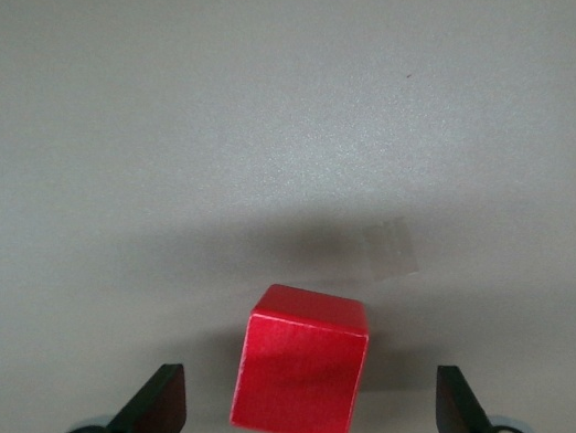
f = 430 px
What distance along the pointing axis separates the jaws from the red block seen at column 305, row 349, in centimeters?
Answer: 0.7 cm
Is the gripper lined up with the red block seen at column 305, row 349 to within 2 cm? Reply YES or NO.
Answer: YES
